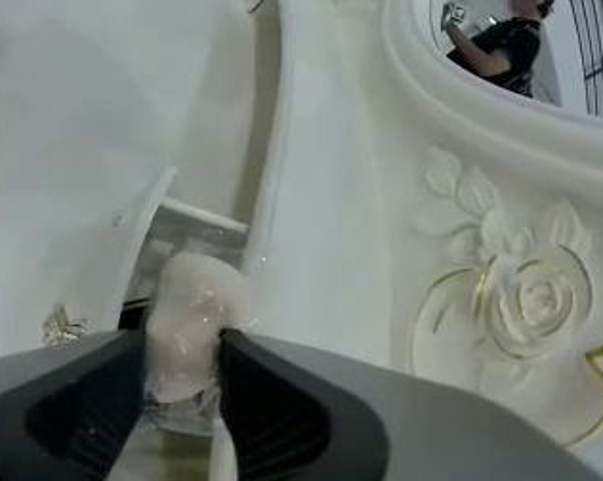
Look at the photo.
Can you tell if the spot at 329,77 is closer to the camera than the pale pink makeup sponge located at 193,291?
Nope.
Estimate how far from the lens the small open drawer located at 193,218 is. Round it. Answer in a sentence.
It's 0.14 metres away.
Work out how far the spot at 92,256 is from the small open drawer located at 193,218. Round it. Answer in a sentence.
It's about 0.07 metres.
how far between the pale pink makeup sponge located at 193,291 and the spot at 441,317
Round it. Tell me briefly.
roughly 0.17 metres
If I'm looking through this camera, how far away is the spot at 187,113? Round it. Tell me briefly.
0.23 metres or so.
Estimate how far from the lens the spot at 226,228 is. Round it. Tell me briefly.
Close to 0.16 metres.
